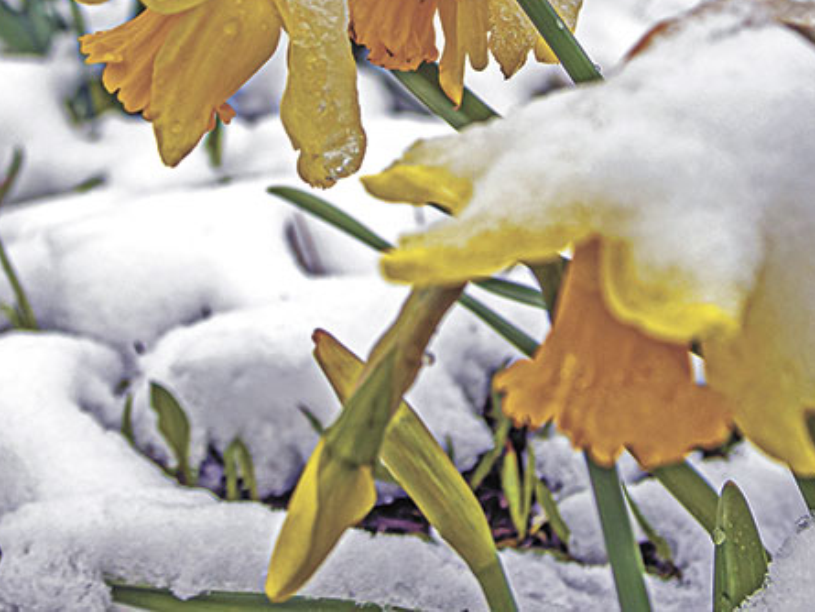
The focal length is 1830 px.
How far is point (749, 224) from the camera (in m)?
0.23
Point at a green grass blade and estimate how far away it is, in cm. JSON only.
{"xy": [228, 601], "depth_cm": 31.0}
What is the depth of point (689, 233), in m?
0.22
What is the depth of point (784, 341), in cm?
22.8
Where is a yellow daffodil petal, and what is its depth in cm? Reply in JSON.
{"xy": [319, 74], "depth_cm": 27.8}
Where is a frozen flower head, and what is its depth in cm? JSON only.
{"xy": [676, 239], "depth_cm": 22.3}
